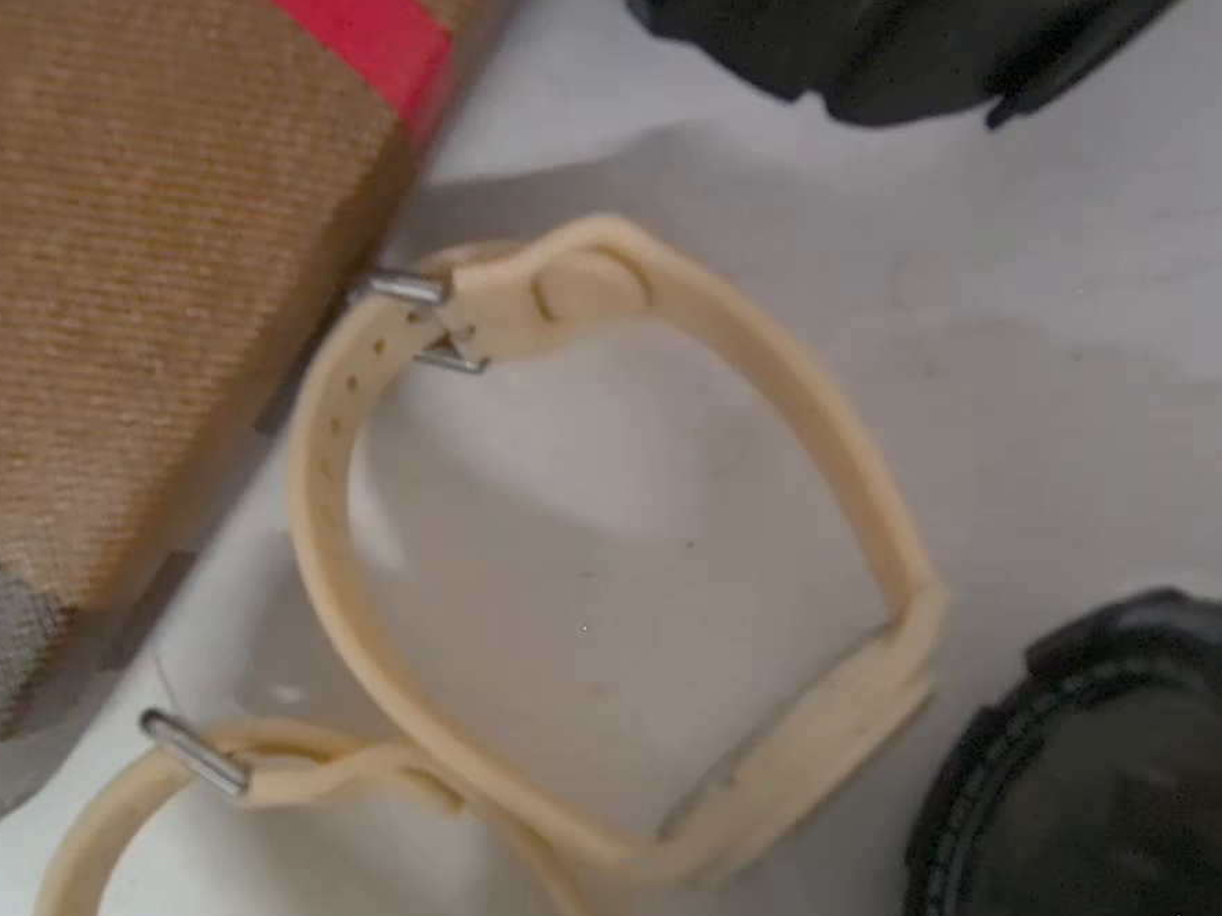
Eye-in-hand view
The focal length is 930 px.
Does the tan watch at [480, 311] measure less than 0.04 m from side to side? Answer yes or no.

No

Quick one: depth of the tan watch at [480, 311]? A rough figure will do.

About 0.11 m.

